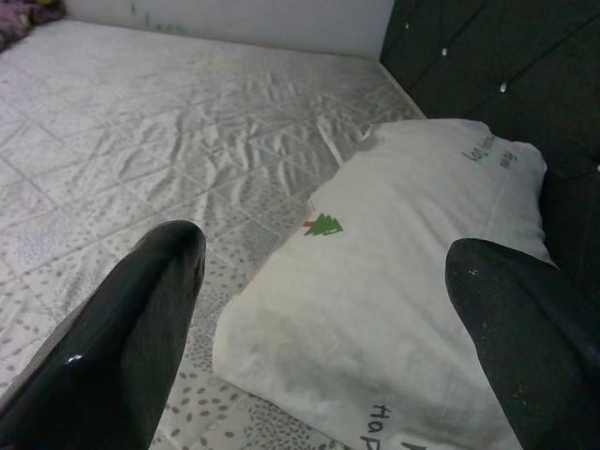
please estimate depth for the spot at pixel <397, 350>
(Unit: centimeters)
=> 33.1
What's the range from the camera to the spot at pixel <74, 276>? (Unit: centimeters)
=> 47.3
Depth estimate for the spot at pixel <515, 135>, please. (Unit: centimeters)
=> 73.6
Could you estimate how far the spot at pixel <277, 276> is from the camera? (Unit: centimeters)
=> 40.3
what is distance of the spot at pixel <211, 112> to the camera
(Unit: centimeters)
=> 86.4
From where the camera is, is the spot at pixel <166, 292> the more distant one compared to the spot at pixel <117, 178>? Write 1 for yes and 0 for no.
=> 0
